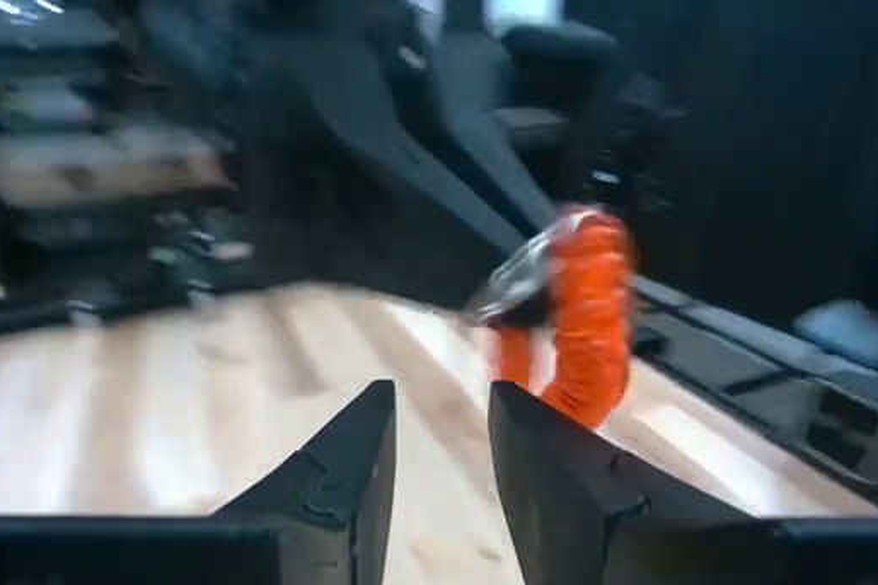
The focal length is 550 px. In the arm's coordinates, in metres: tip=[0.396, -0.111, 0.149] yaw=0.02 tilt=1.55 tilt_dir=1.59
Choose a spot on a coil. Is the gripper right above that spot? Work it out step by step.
Coil: at (582, 324)
Going straight down, the gripper lands: below the picture
Error right in the picture ≈ 0.024 m
Error up in the picture ≈ -0.006 m (as if seen from straight overhead; perspective puts the point's pixel above the landing spot)
Picture right, in the arm's axes = (cos(yaw), sin(yaw)) = (cos(0.02), sin(0.02)) = (1.000, 0.020)
Picture up, in the arm's axes = (-sin(yaw), cos(yaw)) = (-0.020, 1.000)
Move = error right · picture right + error up · picture up = 0.024 · (1.000, 0.020) + (-0.006) · (-0.020, 1.000) = (0.024, -0.006) m
New position = tip + move = (0.396, -0.111) + (0.024, -0.006) = (0.420, -0.117) m
Distance to move = √(0.024² + (-0.006)²) = 0.025 m
Lined up (within 0.02 m)? 0.025 ≥ 0.02, so no
